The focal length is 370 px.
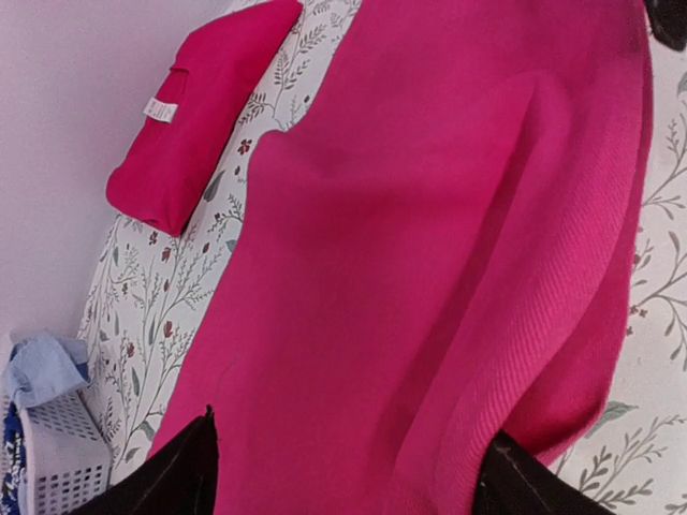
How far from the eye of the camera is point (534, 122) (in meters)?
0.153

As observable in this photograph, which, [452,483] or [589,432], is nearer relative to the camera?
[452,483]

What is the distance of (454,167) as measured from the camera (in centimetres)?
16.9

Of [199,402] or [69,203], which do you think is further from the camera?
[69,203]

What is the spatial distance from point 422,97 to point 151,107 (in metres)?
0.343

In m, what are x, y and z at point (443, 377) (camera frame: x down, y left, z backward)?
(0.054, -0.045, -0.149)

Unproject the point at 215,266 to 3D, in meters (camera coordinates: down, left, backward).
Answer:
(0.011, 0.097, -0.274)

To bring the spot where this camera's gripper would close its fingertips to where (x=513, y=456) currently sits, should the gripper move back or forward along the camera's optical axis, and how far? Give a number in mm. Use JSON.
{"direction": "back", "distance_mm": 26}

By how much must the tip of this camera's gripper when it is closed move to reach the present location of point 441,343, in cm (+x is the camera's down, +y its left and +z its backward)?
(-1.0, -4.6, -6.5)

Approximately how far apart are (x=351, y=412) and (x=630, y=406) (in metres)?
0.133

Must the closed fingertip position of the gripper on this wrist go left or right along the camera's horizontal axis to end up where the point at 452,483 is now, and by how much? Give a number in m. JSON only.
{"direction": "right", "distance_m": 0.030}

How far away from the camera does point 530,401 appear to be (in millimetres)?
114

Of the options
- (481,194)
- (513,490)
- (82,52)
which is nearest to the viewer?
(513,490)

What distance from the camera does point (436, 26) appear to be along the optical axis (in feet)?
0.696

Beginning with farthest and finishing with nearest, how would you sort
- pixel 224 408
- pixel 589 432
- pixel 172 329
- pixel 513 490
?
pixel 172 329 → pixel 224 408 → pixel 589 432 → pixel 513 490

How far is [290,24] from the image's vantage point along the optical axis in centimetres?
31.9

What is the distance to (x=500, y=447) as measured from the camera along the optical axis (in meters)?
0.073

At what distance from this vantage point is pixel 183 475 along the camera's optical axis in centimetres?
7.0

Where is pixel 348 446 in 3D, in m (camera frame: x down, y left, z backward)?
(0.098, -0.004, -0.167)

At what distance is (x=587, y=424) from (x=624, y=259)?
6.8cm

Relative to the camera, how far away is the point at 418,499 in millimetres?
133

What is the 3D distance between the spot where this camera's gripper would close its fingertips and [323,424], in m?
0.093

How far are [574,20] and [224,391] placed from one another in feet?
1.018

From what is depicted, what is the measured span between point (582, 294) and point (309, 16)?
1.162ft

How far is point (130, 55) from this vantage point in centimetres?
39.2

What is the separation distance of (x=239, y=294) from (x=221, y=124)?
0.166m
